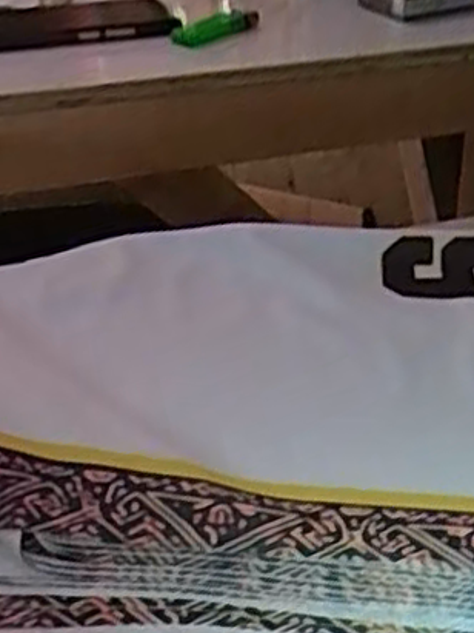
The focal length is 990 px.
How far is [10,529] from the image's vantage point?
393 mm

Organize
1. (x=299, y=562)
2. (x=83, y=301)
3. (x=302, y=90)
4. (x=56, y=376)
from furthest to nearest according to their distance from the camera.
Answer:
1. (x=302, y=90)
2. (x=83, y=301)
3. (x=56, y=376)
4. (x=299, y=562)

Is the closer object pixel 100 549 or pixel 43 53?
pixel 100 549

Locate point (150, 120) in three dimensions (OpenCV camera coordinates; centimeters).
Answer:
(-6.2, -13.8, 71.6)

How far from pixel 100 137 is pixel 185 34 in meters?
0.129

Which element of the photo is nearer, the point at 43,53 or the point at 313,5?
the point at 43,53

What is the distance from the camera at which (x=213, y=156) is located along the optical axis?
74.5 centimetres

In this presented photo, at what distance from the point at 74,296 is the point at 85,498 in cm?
17.8

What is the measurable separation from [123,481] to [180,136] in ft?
1.248

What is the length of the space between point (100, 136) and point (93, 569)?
0.397m

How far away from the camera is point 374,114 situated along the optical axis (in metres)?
0.787

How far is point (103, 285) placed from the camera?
0.558 metres

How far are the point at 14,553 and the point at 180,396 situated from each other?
0.188 metres

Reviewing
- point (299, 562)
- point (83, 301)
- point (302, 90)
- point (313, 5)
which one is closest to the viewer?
point (299, 562)

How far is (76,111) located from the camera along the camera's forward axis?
2.297 feet

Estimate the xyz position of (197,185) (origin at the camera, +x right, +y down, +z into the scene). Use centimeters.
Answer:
(-3.1, -10.2, 78.7)

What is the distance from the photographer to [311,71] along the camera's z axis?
74.4 centimetres

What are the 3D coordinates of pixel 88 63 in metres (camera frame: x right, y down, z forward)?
(-0.115, -0.194, 0.785)

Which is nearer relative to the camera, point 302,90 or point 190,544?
point 190,544

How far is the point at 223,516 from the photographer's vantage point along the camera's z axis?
0.394 metres

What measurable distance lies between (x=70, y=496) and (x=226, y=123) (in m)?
0.401

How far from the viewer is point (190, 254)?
56.7cm

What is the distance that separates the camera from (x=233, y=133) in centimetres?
73.9
